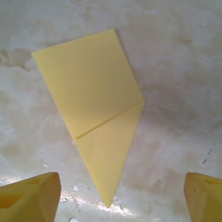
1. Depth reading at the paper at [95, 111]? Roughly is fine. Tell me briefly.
Roughly 9 in.
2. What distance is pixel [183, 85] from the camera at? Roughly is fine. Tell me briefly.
Its depth is about 9 in.
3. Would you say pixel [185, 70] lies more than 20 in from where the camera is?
No.
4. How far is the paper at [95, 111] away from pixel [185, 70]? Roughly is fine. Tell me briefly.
roughly 5 in
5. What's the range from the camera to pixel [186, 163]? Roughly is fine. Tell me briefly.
The depth is 9 in.
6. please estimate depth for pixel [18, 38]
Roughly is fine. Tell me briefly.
I'd estimate 9 in.
